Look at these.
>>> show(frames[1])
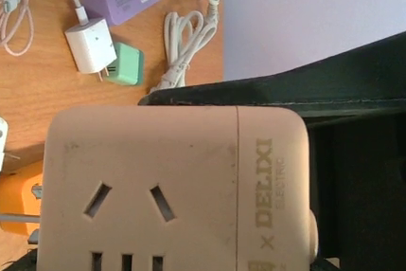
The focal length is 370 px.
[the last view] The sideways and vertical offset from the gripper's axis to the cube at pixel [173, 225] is 0.0 centimetres right and 2.3 centimetres up.
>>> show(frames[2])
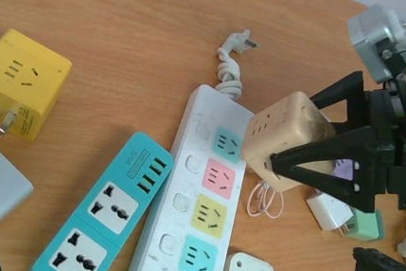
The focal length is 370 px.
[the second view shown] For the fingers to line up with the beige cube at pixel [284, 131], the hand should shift 8.5 centimetres right.
